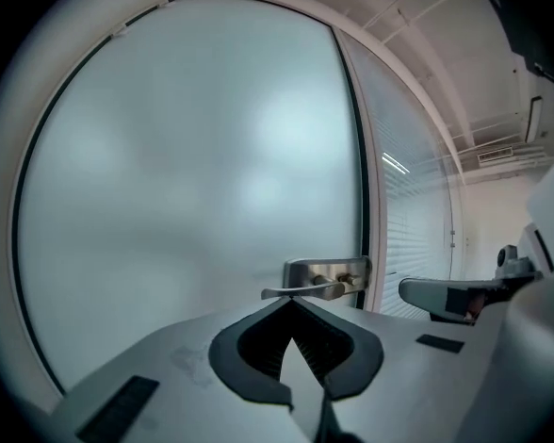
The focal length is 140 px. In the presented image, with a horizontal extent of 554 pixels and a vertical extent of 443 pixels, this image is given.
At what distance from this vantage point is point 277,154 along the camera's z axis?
0.743 feet

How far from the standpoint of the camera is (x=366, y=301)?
251 mm

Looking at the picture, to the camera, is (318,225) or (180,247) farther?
(318,225)

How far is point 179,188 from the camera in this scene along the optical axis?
0.175 meters

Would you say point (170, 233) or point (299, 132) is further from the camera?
point (299, 132)

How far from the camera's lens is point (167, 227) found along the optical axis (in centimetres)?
16.8

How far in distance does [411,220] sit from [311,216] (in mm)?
387

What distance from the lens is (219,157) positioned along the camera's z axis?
0.639ft

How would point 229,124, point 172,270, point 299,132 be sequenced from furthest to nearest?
point 299,132
point 229,124
point 172,270

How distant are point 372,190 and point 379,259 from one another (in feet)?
0.514

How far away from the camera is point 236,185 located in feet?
0.660

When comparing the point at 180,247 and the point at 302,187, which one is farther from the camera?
the point at 302,187

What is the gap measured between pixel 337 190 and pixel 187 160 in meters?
0.261

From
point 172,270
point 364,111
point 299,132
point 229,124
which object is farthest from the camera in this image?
point 364,111

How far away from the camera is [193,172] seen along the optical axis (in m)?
0.182

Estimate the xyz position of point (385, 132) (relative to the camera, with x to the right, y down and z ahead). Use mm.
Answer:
(343, -292, 341)

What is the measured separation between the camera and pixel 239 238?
0.198m

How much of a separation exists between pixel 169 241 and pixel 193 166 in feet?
0.358

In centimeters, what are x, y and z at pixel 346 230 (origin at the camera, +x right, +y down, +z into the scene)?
(13.7, 1.7, 26.2)

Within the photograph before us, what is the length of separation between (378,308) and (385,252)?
0.141 meters

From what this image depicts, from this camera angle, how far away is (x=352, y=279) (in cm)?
23.2

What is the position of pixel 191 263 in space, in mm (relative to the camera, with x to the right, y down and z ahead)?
(-116, 56, 174)

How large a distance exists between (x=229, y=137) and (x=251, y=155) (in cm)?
4.6
